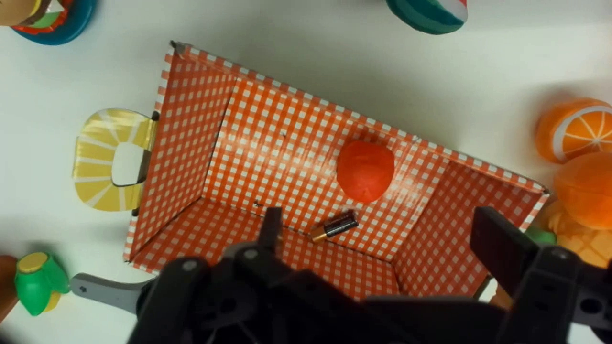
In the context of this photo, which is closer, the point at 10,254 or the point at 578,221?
the point at 578,221

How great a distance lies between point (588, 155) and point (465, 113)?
0.311ft

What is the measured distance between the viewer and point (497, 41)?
11.31 inches

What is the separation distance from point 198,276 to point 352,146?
221 millimetres

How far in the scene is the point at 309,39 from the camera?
0.298 meters

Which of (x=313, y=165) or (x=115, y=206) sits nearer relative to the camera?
(x=115, y=206)

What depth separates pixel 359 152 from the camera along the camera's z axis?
29.5 cm

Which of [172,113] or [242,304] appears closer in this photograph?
[242,304]

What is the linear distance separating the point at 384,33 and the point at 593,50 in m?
0.169

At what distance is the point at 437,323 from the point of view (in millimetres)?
87

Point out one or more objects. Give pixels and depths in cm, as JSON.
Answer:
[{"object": "battery", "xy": [335, 226], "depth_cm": 34.7}, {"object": "orange fruit toy", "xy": [366, 171], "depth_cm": 28.8}, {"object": "box", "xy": [260, 129], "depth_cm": 32.5}]

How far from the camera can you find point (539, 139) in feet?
0.973

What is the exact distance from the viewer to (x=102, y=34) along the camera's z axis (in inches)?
12.22

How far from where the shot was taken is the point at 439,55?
0.295 m

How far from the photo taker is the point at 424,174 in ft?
1.080

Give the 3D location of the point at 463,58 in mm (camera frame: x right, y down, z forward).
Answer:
(131, -97, 294)

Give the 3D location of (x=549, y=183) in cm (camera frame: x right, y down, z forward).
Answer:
(22.8, 1.0, 33.0)

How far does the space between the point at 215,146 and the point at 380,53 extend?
0.170m
